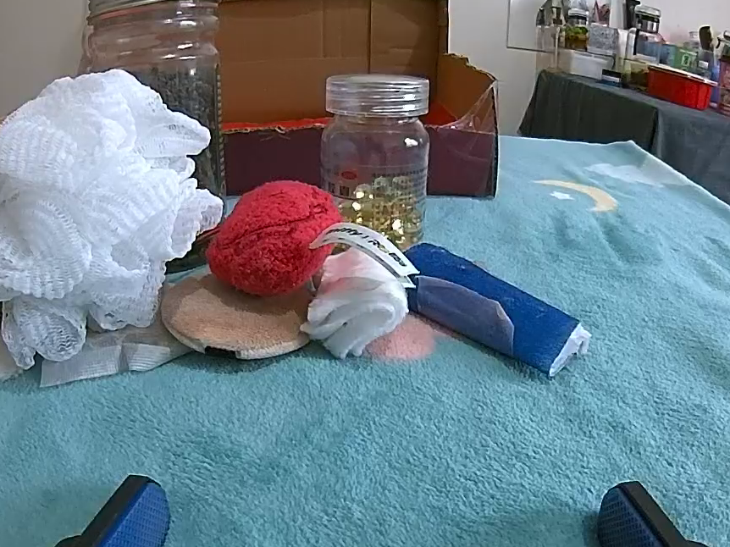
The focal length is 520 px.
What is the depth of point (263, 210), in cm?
15.6
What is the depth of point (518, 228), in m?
0.26
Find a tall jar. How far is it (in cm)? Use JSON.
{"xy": [373, 150], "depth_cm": 18.7}
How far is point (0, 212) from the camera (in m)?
0.12
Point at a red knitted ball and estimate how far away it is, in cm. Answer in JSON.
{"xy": [260, 253], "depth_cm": 15.1}
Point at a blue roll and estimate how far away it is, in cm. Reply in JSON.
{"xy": [458, 295], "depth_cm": 17.0}
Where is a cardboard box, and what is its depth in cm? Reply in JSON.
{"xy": [284, 43], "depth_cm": 46.2}
